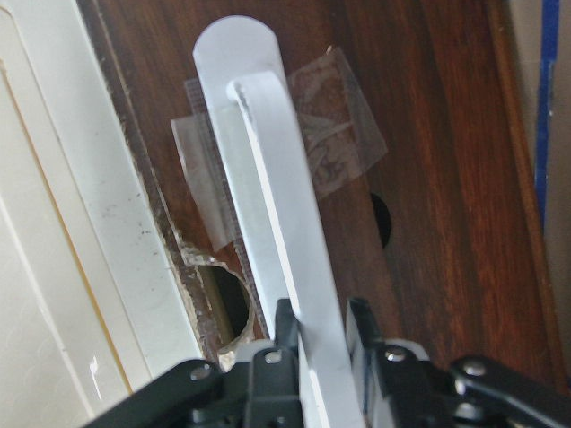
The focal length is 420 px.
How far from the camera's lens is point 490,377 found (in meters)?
0.10

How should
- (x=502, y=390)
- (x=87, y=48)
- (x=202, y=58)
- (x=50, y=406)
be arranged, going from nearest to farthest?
(x=502, y=390) < (x=202, y=58) < (x=87, y=48) < (x=50, y=406)

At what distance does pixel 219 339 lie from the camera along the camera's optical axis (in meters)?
0.21

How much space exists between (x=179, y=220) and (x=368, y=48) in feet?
0.40

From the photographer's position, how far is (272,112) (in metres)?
0.12

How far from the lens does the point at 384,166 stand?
0.21 meters

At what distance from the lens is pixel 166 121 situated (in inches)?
7.36

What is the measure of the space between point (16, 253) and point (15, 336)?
4.0cm

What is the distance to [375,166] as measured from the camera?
0.21 metres

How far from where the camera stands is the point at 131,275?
0.669ft

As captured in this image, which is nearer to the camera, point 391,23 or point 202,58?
point 202,58

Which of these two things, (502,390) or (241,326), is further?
(241,326)

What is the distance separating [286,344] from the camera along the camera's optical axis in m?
0.12

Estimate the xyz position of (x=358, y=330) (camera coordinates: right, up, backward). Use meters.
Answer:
(0.022, -0.036, -0.128)

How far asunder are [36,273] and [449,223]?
205mm

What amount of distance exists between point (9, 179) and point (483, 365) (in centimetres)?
19.9

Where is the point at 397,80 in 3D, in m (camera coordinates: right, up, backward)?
(0.056, 0.067, -0.208)

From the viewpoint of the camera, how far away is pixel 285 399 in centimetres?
8.5

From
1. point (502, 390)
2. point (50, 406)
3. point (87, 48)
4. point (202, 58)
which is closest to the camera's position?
point (502, 390)

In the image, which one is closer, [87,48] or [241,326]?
[87,48]

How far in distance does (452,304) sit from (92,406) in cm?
19.4

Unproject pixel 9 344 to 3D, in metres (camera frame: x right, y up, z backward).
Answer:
(-0.129, -0.061, -0.199)

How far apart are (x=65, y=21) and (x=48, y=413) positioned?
7.23 inches
